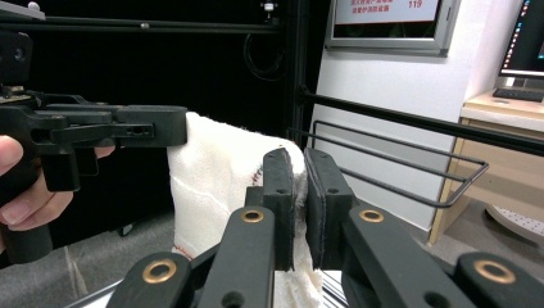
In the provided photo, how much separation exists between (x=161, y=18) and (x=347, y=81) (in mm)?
958

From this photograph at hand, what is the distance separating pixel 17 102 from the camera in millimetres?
158

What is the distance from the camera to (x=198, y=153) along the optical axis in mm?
175

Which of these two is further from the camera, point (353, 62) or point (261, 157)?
point (353, 62)

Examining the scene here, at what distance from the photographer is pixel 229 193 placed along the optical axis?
6.28 inches

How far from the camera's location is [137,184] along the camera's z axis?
1.44 m

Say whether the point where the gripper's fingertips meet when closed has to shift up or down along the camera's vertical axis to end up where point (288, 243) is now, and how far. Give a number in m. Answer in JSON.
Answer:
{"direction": "down", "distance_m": 0.017}

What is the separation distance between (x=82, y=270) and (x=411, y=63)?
5.807 ft

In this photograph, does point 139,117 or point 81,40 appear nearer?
point 139,117

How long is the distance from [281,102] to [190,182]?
5.120ft

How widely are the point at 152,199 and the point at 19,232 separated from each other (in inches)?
56.98

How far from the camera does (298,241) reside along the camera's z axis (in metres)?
0.09

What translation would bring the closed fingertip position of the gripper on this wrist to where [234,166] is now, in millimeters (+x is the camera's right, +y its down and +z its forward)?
(-28, -2, 31)

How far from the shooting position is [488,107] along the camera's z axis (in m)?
1.07

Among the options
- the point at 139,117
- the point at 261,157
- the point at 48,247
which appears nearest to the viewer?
the point at 261,157

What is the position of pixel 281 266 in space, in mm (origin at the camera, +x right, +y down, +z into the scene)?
(3, 33, 82)

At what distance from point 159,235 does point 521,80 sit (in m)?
1.98

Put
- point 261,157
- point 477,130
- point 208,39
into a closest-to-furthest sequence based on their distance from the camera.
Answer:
point 261,157 < point 477,130 < point 208,39

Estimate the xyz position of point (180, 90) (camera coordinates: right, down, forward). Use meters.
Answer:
(-0.414, -0.295, 1.273)

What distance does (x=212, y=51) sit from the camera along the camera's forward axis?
1297mm

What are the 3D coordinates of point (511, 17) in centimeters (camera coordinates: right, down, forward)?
(103.5, -59.2, 119.2)

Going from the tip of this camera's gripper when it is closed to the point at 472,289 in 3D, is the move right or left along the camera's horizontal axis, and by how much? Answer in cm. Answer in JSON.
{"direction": "right", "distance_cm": 2.9}

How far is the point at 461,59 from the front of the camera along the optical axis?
1088 millimetres

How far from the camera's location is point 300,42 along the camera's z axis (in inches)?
53.11

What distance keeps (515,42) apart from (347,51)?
740mm

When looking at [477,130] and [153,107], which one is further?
[477,130]

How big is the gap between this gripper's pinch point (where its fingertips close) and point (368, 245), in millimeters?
55
